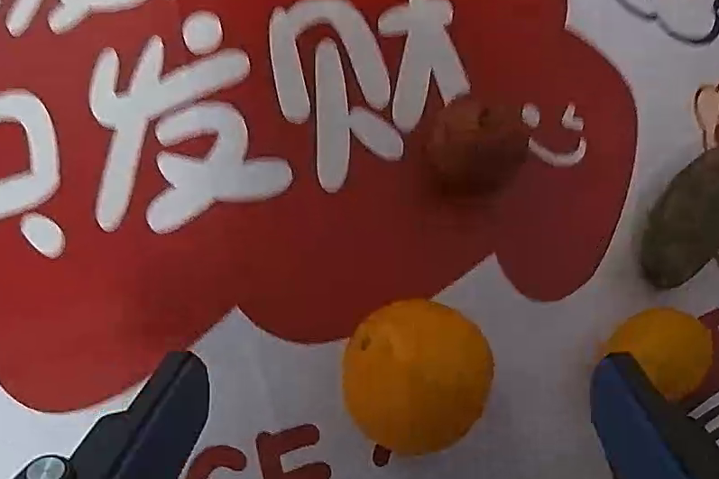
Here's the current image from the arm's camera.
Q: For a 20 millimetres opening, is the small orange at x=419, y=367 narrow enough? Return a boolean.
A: False
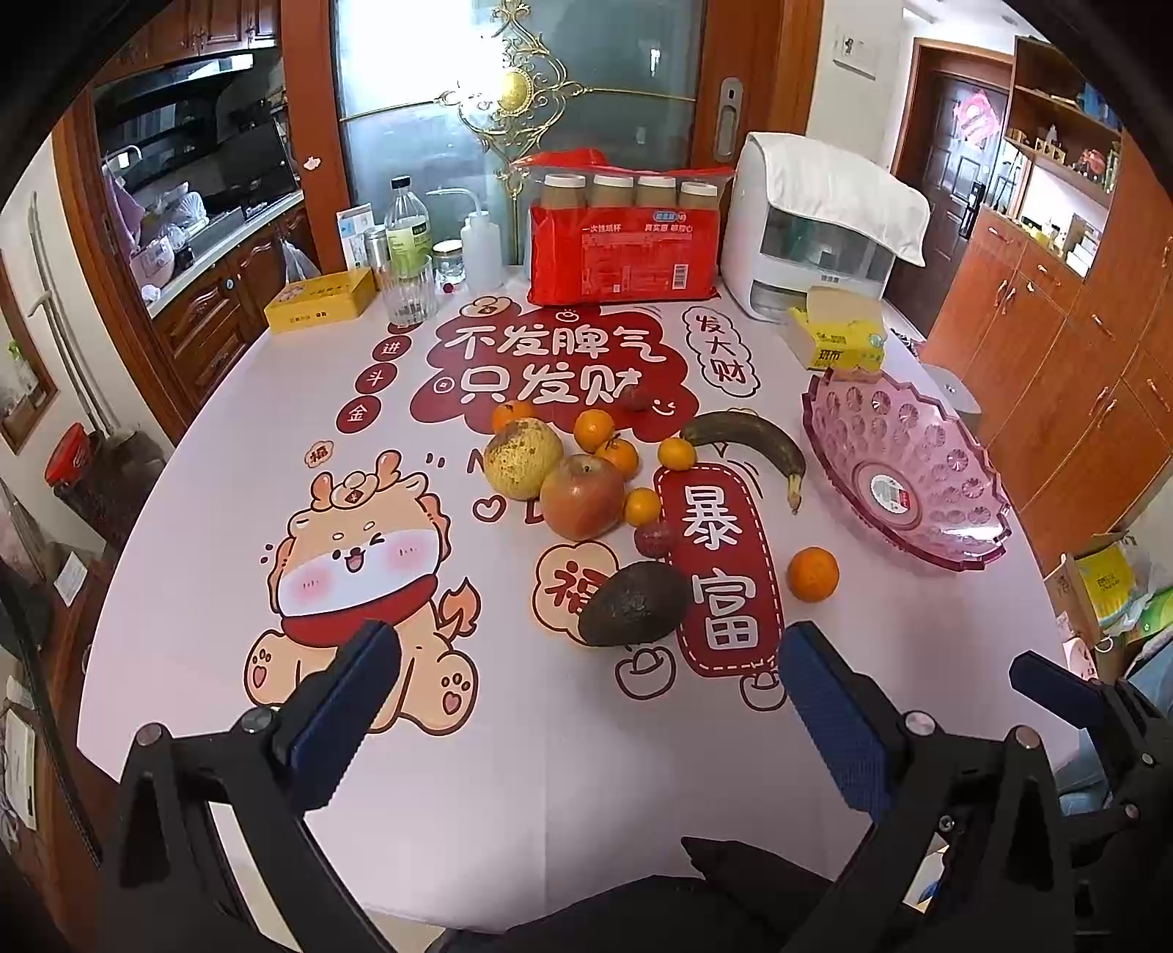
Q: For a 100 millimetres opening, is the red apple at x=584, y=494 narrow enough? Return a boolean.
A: True
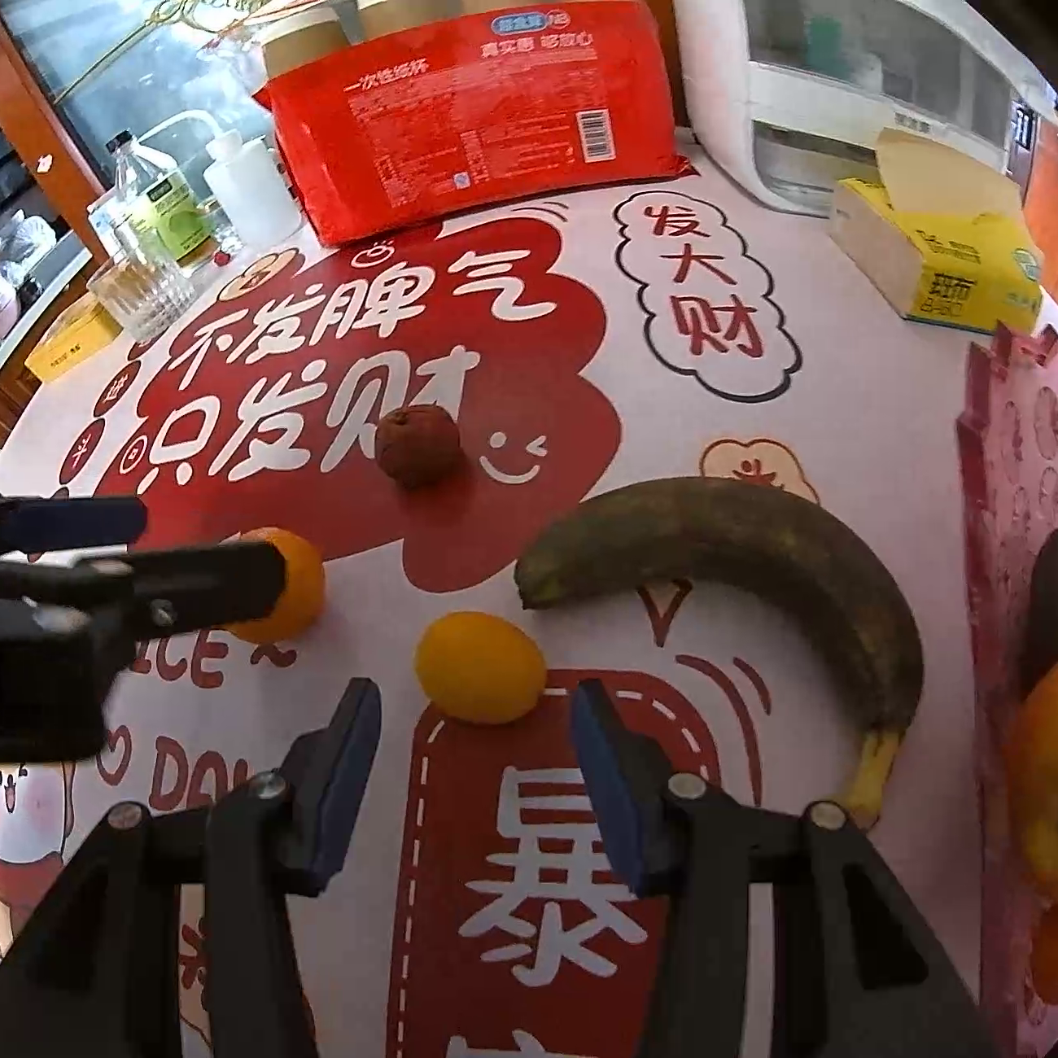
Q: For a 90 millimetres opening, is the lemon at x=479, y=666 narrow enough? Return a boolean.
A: True
